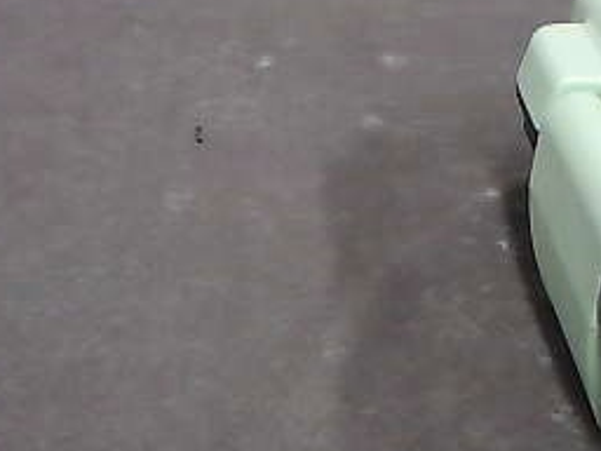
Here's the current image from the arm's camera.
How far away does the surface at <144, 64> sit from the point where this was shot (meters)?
0.530
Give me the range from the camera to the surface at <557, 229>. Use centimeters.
31.5
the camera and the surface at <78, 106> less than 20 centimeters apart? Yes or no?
No.
